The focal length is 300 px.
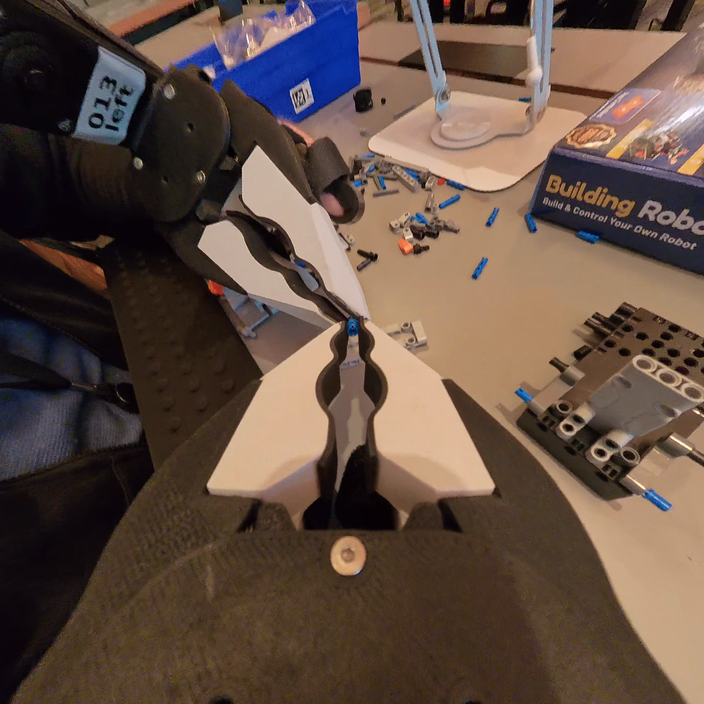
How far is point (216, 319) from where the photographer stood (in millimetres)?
284

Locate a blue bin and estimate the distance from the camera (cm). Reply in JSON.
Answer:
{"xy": [289, 65], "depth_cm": 45.3}

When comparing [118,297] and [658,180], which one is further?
[118,297]

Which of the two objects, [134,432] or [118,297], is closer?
[134,432]

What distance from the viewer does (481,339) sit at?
8.89 inches

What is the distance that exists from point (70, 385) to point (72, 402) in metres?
0.014

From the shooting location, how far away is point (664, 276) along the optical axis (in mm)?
218

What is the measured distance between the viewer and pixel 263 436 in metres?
0.075

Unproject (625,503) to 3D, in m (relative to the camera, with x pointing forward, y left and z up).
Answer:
(0.157, -0.145, -0.081)

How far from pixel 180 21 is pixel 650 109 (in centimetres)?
207.1

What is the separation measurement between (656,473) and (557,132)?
0.369 m

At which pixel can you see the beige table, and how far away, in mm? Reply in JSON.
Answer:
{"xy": [495, 304], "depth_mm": 239}

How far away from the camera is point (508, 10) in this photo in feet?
5.787

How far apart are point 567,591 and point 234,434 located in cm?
7.3

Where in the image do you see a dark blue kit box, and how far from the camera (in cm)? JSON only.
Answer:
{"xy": [628, 190], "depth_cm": 20.8}

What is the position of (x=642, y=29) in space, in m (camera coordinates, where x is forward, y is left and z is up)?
(1.625, -1.599, 1.776)

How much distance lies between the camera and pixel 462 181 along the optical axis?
0.325m

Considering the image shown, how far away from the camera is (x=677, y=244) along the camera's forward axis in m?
0.208

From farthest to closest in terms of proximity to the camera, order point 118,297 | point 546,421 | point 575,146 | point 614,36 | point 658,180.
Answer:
point 614,36, point 118,297, point 575,146, point 658,180, point 546,421

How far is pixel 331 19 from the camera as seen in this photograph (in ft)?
1.476
